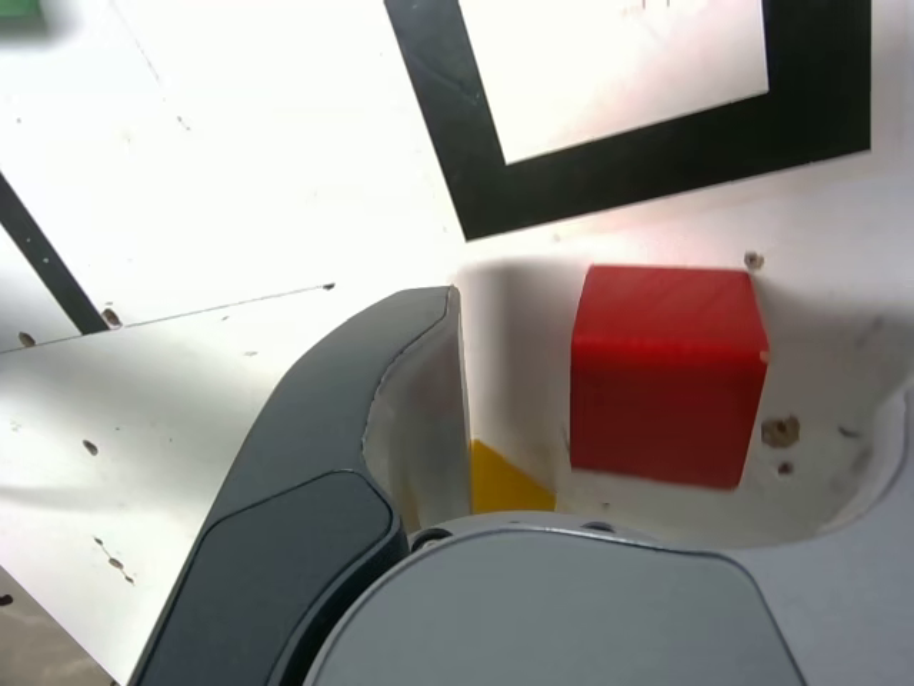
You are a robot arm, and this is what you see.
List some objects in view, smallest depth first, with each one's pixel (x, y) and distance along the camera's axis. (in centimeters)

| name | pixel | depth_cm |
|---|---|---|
| red cube | [669, 366] | 11.8 |
| yellow block | [497, 485] | 19.8 |

